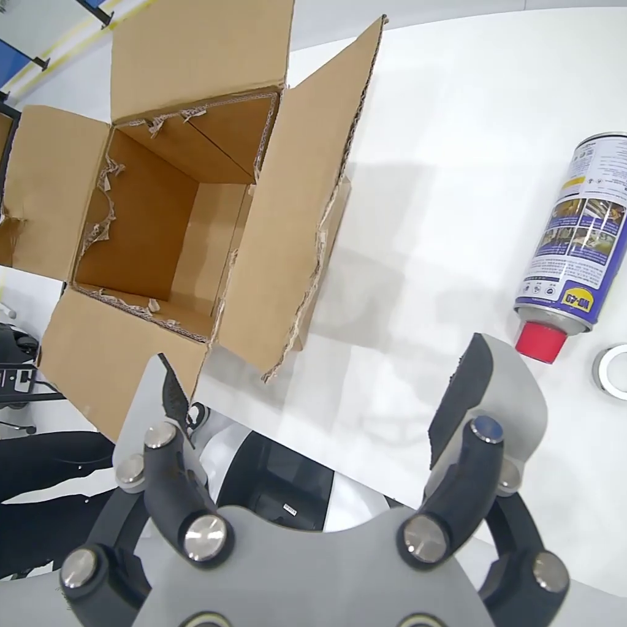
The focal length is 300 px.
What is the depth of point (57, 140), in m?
0.376
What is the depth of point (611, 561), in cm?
24.2
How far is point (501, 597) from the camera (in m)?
0.062
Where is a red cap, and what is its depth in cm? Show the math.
Location: (541, 342)
Endpoints: (520, 334), (559, 349)
Span in pixels = sqrt((559 - 520)**2 + (349 - 334)**2) = 42 px
Actual span ~ 3.6 cm
Depth = focal length * actual span / span in pixels = 300 * 3.6 / 42 = 25.7 cm
